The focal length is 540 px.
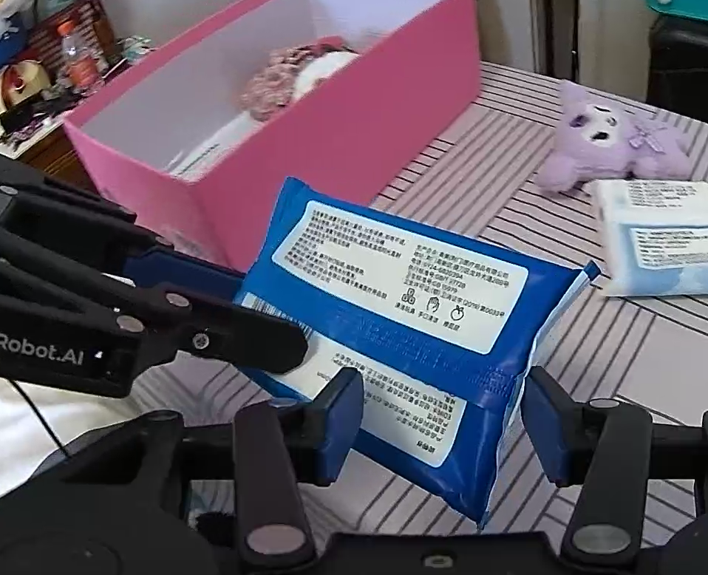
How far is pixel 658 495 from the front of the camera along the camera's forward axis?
217 millimetres

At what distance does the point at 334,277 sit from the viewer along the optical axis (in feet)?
0.58

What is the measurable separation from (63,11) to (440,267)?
53.96 inches

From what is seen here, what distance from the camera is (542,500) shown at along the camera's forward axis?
23.6cm

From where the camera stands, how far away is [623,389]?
0.854 ft

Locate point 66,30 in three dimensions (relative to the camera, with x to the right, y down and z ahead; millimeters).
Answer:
(-635, -525, 967)

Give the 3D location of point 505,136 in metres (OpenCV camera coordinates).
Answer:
(0.119, -0.121, 0.416)

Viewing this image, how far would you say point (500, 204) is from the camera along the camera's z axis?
36.8cm

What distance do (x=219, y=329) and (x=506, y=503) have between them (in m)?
0.17

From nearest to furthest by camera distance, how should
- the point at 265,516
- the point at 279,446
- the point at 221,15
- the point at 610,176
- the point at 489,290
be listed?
the point at 265,516
the point at 279,446
the point at 489,290
the point at 610,176
the point at 221,15

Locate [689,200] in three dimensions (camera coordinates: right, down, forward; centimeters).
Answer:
(21.4, -5.5, 30.4)

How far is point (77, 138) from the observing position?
1.204 ft

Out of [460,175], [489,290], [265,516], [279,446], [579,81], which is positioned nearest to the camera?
[265,516]

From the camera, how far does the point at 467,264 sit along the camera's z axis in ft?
0.52

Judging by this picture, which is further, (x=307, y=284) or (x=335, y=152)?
(x=335, y=152)

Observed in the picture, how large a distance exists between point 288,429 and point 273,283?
93mm

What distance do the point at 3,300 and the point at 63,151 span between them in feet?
3.73

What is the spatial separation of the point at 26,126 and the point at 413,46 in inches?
40.36

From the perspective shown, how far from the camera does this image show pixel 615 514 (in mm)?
59

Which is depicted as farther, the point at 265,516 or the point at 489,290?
the point at 489,290

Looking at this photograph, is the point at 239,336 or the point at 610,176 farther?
the point at 610,176

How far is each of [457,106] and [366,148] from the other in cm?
11.7

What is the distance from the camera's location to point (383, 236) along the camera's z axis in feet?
0.57
